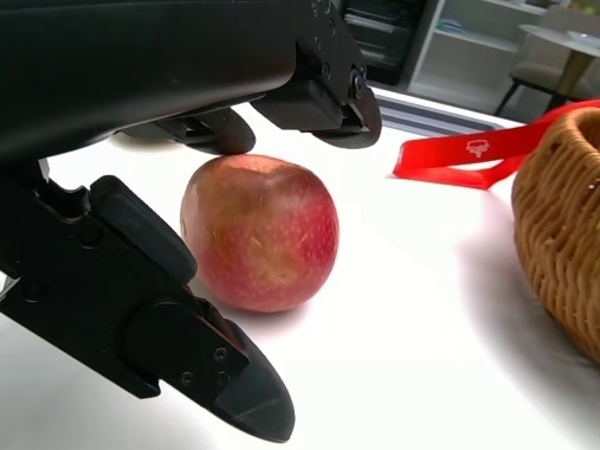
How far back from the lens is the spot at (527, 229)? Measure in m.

Around 0.22 metres

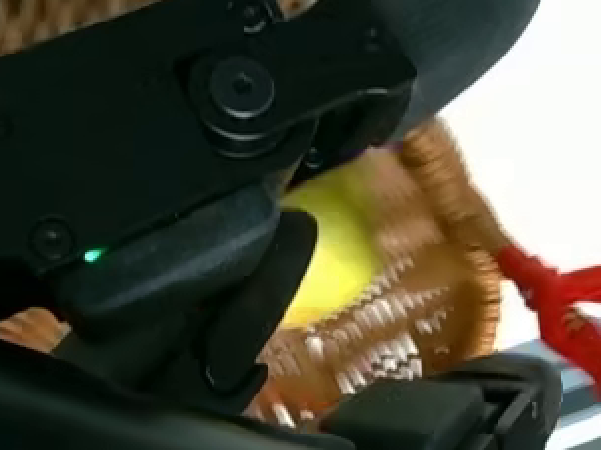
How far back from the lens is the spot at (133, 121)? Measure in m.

Around 0.08 metres

